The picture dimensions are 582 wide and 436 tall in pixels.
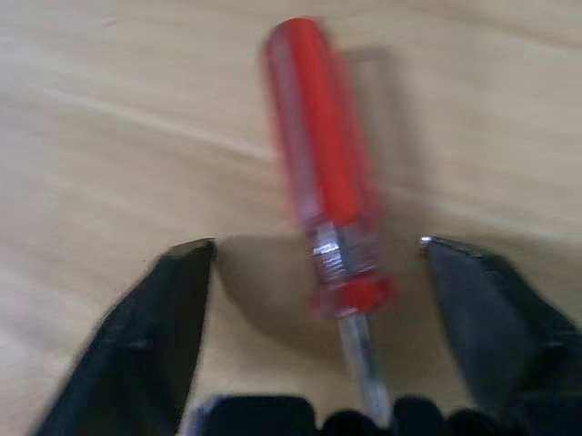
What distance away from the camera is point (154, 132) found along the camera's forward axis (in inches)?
4.92

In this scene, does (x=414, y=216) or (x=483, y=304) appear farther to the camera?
(x=414, y=216)

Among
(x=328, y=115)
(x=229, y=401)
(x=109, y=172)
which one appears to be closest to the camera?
(x=229, y=401)

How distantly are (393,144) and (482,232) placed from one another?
3.7 centimetres

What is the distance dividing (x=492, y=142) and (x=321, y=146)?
5.5 cm

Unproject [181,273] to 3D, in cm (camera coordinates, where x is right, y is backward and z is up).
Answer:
(-2.4, -8.0, -1.2)

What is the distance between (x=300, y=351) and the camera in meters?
0.101

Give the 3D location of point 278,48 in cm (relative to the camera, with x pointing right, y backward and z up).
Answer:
(-0.4, -10.8, 5.2)

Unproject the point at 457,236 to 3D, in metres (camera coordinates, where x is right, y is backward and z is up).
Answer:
(0.049, -0.105, -0.005)

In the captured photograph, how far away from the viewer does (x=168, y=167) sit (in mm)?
121

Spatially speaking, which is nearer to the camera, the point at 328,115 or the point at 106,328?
the point at 106,328

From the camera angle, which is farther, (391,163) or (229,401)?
(391,163)

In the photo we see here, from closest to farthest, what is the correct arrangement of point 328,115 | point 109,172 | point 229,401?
point 229,401, point 328,115, point 109,172

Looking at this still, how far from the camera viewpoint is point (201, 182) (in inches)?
4.66

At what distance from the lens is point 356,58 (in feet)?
0.395

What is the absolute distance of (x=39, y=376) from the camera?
10.8 cm

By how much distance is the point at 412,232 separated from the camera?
107 millimetres

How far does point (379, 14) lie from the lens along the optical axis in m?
0.123

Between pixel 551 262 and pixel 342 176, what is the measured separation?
64mm

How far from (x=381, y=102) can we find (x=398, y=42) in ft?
0.077

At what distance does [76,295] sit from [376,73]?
0.399 feet

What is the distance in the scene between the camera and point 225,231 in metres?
0.114
